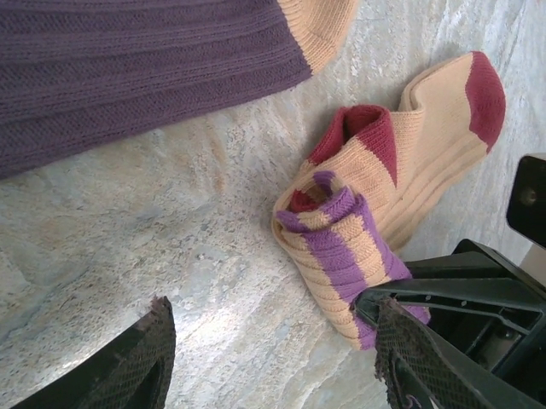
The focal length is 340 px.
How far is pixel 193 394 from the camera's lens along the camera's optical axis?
132mm

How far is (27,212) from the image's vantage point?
96 mm

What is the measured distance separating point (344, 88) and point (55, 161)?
0.14 m

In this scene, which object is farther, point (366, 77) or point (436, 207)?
point (436, 207)

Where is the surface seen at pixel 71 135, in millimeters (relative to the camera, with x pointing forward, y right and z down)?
(91, -55, -20)

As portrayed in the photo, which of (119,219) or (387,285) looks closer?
(119,219)

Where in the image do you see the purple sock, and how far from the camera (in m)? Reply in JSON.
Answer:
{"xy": [128, 68], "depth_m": 0.099}

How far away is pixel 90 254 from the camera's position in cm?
10.6

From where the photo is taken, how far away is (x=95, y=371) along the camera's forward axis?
6.0cm

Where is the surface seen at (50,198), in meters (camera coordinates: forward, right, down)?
(0.099, -0.066, -0.002)

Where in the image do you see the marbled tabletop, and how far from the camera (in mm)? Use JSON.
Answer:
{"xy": [128, 256], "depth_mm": 114}

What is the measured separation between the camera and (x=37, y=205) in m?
0.10

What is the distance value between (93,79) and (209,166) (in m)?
0.05

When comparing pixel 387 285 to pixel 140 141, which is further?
pixel 387 285

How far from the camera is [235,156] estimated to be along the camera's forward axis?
0.14 m

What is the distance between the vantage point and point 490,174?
294 mm

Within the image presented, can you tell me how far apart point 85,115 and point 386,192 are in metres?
0.13

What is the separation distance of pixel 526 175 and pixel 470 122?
0.08m

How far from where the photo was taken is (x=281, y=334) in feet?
0.52
